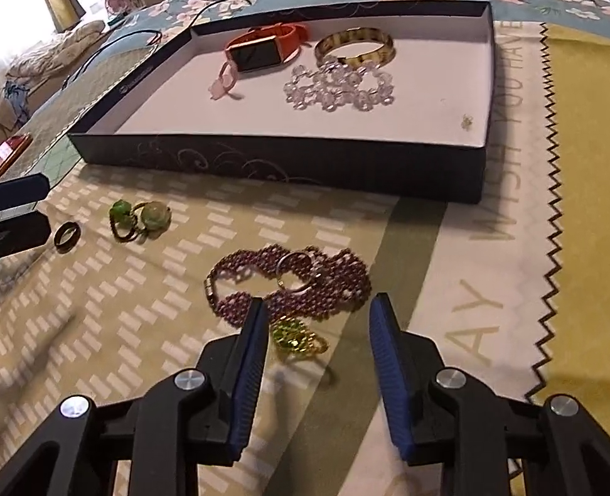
The segment joining the surface at (318, 0) and the surface at (253, 38) has a length of 276 mm.
Judging by eye, the surface at (6, 362) is 172 mm from the camera.
The 3D distance between the surface at (188, 119) and the surface at (95, 208) comes to 96 mm.
The image puts the surface at (318, 0) at a depth of 509 mm.
